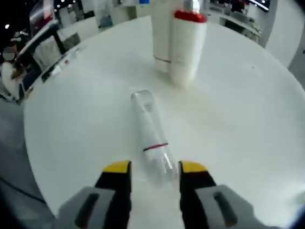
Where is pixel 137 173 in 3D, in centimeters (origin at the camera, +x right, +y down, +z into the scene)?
(-1.9, 7.3, 12.5)

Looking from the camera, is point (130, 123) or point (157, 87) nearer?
point (130, 123)

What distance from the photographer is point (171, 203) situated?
0.103m

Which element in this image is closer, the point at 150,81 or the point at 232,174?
the point at 232,174

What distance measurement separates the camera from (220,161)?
0.124m

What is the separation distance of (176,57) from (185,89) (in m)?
0.062

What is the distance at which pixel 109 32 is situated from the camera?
0.417 m

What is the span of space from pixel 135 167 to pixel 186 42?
0.556 feet

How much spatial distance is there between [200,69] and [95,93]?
221mm

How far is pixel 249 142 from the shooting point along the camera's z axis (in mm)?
130

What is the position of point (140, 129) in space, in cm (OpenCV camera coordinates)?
(-1.4, 1.8, 13.3)

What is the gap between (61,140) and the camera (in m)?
0.148

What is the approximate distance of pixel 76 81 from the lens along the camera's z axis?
224 mm

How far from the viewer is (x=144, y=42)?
0.982 ft

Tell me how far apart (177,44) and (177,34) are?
15 mm

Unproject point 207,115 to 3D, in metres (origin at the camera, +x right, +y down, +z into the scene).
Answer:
(0.085, 0.002, 0.161)

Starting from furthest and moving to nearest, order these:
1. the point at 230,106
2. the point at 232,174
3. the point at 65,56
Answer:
the point at 65,56 → the point at 230,106 → the point at 232,174

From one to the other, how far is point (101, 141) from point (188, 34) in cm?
18.2

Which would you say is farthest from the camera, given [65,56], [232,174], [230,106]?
[65,56]

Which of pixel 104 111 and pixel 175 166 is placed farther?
pixel 104 111

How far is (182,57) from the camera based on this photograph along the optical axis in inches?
5.50

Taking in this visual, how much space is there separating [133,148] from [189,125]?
8.3cm

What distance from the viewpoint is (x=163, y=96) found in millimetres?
183
